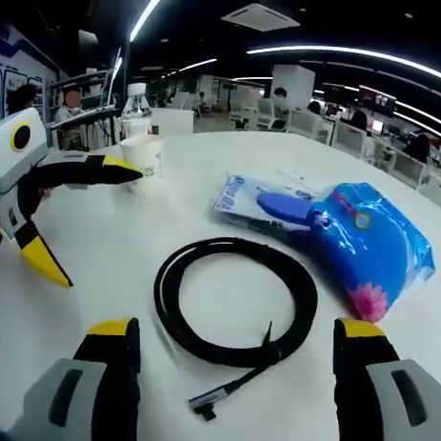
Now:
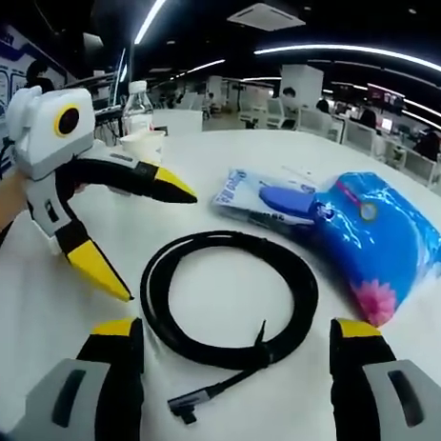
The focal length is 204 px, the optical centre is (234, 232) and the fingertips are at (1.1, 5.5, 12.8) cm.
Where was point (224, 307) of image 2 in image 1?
[231, 310]
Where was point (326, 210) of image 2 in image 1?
[323, 219]
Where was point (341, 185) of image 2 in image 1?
[337, 195]
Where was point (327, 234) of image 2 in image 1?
[324, 241]
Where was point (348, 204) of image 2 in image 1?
[343, 213]
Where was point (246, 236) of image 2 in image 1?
[248, 243]
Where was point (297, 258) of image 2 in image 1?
[298, 264]
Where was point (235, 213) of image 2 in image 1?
[236, 220]
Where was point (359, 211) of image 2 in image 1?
[354, 220]
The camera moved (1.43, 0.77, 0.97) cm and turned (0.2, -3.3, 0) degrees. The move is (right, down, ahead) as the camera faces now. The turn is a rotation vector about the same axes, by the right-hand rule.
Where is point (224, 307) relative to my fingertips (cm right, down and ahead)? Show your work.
In image 1: (231, 310)
Lens distortion: small
With the camera's turn undone = (231, 310) rotated by (-0.2, 3.3, 0) degrees = (243, 311)
Parallax in x = 243 - 224 = 19 px
Pixels from centre = 243 - 234 = 9 px
Depth = (focal length * move right - pixels from centre * move ahead) / parallax = (204 * 1.43 - 9 * 0.97) / 19 = (291.72 - 8.73) / 19 = 282.99 / 19 = 14.9 cm
Right of the camera ≈ -0.8 cm
Down from the camera ≈ 5.8 cm
From the fingertips = (right, down, depth) - fingertips = (-0.8, 5.8, 14.9) - (1.1, 5.5, 12.8) = (-1.9, 0.3, 2.1) cm
Between the fingers? no
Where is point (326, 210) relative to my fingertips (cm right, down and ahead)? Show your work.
In image 1: (323, 219)
Lens distortion: small
With the camera's turn undone = (323, 219) rotated by (-0.2, 3.3, 0) degrees = (337, 219)
Parallax in x = 337 - 326 = 11 px
Pixels from centre = 337 - 234 = 103 px
Depth = (focal length * move right - pixels from centre * move ahead) / parallax = (204 * 1.43 - 103 * 0.97) / 11 = (291.72 - 99.91) / 11 = 191.81 / 11 = 17.4 cm
Right of the camera ≈ 8.5 cm
Down from the camera ≈ -2.0 cm
From the fingertips = (right, down, depth) - fingertips = (8.5, -2.0, 17.4) - (1.1, 5.5, 12.8) = (7.4, -7.5, 4.6) cm
Between the fingers? no
